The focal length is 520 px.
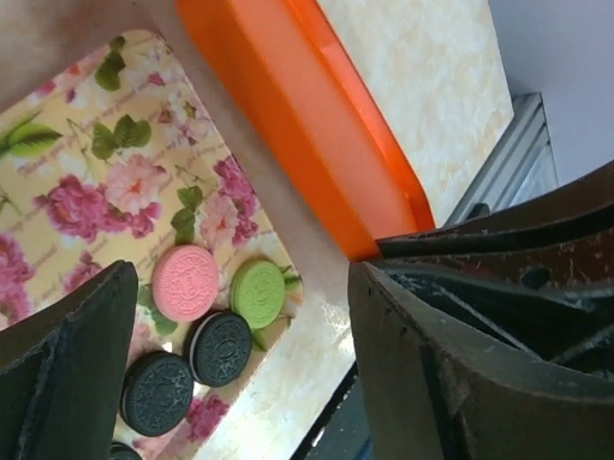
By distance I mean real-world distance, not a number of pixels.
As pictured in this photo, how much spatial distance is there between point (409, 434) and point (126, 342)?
3.02 inches

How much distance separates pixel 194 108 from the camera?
28.6 cm

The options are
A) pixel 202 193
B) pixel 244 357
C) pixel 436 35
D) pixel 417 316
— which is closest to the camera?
pixel 417 316

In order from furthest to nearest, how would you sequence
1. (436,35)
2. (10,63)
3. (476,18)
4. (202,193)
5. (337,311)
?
1. (476,18)
2. (436,35)
3. (337,311)
4. (202,193)
5. (10,63)

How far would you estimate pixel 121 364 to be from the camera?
130mm

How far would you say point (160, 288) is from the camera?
0.921 feet

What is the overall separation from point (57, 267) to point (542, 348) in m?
0.209

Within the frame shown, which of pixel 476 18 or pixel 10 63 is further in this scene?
pixel 476 18

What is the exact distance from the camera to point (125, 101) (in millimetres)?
263

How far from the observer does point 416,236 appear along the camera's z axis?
219mm

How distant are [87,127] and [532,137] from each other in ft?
2.021

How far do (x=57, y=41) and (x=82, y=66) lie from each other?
0.022 meters

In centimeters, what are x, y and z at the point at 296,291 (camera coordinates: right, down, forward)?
(-0.9, 4.2, 36.4)

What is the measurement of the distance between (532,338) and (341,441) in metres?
0.284

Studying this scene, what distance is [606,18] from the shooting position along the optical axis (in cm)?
61.9

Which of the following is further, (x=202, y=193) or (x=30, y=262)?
(x=202, y=193)

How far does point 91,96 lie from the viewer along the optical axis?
0.817ft

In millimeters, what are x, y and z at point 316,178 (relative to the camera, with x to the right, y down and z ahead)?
(3, -19, 196)

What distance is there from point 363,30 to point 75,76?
10.19 inches

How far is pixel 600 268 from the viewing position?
16.0cm

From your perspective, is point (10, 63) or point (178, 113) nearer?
point (10, 63)

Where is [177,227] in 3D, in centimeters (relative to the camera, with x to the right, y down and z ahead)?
(-7.6, -0.1, 29.4)

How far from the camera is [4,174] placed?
220 mm
